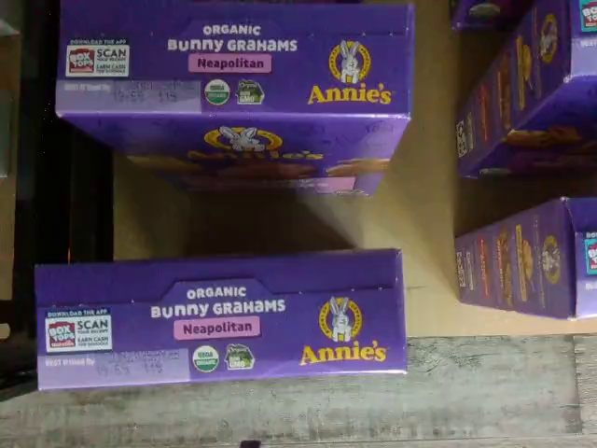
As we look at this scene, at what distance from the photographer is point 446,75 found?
413 millimetres

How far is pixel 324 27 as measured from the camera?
213 mm

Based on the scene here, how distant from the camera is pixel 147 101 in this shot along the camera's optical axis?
21.5 cm

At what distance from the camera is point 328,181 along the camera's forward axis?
341 mm

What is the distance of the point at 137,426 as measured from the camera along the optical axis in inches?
18.72

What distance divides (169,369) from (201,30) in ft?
0.419

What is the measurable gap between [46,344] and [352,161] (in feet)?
0.524

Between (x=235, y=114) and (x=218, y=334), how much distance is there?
3.26 inches

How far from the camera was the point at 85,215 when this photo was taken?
0.382m

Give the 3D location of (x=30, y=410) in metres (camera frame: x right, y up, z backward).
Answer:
(-0.235, -0.150, -0.482)

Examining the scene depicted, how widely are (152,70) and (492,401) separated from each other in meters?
0.375

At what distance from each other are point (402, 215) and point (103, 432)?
1.013ft

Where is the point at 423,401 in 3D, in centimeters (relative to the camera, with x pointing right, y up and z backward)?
(9.6, -13.7, -46.1)

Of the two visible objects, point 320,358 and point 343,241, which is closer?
point 320,358

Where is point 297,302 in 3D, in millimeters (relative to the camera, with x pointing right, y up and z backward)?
(-3, -25, -205)

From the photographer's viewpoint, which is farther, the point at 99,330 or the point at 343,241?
the point at 343,241

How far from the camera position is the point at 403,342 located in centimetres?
20.4

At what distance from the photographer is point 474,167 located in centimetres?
36.7

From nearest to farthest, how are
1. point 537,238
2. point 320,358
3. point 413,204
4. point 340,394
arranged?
1. point 320,358
2. point 537,238
3. point 413,204
4. point 340,394

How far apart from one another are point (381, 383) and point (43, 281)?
1.044 ft

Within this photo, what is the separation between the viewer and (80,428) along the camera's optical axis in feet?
1.569

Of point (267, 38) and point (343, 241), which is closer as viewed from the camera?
point (267, 38)

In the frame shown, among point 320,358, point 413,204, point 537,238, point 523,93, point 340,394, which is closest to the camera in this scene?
point 320,358
